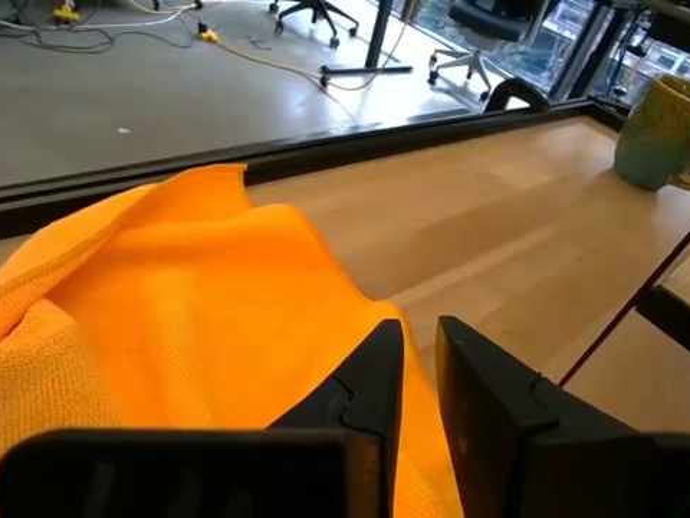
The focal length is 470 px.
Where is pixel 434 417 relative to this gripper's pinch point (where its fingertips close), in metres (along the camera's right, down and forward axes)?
(0.034, 0.068, 0.145)

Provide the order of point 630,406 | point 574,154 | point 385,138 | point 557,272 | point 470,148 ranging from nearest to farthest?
point 630,406, point 557,272, point 385,138, point 470,148, point 574,154

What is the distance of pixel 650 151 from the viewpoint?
0.524m

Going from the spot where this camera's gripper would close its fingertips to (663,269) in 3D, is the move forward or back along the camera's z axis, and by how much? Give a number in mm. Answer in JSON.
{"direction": "forward", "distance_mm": 21}

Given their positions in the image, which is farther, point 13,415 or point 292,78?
point 292,78

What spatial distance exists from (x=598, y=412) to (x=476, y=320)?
0.884 ft

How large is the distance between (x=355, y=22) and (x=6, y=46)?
6.499 ft

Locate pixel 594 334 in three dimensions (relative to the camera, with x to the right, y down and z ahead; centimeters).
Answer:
(18.9, 5.7, 34.2)

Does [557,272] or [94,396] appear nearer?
[94,396]

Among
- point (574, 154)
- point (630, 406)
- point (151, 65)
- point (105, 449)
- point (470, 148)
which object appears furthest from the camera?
point (151, 65)

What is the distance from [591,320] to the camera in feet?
1.161

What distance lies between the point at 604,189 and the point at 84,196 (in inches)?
20.98

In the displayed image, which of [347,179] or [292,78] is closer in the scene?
[347,179]

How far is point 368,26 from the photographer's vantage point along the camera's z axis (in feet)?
10.587

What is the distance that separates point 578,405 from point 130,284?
0.255 m

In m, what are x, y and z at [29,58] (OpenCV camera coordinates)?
(-1.440, -0.916, 2.186)

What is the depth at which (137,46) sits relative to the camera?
2.504 meters

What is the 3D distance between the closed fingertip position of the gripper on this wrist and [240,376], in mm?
160

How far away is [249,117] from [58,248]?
82.61 inches

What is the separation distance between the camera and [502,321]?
1.079 ft

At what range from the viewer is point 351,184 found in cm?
41.5

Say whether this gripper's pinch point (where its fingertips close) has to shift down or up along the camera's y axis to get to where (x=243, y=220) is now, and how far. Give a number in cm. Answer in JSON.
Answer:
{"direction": "up", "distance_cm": 4.5}

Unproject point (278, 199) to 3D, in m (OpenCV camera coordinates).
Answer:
(-0.053, -0.047, 0.375)

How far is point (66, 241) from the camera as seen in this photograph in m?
0.255

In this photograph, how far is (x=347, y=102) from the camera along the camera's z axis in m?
2.526

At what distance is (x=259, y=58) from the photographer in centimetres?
270.0

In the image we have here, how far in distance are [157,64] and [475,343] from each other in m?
2.707
